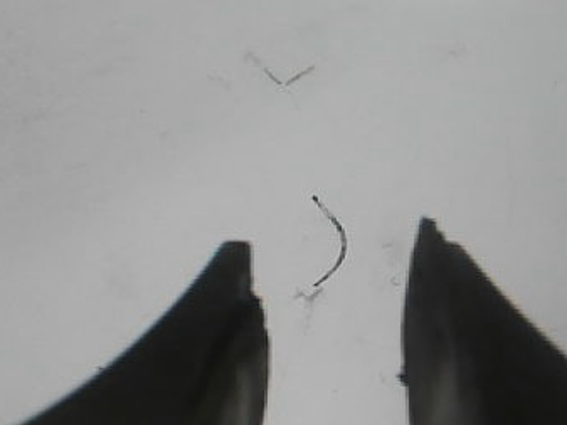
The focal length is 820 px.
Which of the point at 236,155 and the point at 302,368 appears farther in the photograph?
the point at 236,155

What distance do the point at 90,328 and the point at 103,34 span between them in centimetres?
15.0

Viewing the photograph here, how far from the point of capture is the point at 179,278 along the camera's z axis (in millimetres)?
358

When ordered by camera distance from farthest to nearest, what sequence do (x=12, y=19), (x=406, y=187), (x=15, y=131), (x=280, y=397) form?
(x=12, y=19) > (x=15, y=131) > (x=406, y=187) > (x=280, y=397)

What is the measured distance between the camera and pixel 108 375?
85 millimetres

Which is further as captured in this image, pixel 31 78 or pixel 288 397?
pixel 31 78

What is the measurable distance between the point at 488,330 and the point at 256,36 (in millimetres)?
332

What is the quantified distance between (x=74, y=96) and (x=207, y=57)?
6.6 centimetres

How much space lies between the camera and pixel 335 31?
404 millimetres

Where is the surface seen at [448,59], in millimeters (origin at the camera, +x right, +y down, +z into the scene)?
(80, -74, 391)

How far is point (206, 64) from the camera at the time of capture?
1.322 ft

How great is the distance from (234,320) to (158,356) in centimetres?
1.3

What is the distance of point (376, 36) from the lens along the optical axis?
0.401 meters

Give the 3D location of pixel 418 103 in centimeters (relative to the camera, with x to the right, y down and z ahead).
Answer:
(6.3, -5.1, 38.2)

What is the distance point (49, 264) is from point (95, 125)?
0.069 m

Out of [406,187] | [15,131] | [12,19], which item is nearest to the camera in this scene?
[406,187]

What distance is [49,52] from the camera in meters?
0.413

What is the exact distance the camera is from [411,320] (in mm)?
121

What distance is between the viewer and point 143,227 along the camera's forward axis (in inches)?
14.54

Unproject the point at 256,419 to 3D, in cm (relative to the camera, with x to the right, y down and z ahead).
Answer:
(-0.3, 2.6, 11.1)

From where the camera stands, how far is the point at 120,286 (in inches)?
14.14

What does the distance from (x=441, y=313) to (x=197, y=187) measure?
28.0 cm

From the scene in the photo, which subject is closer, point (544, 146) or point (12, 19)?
point (544, 146)
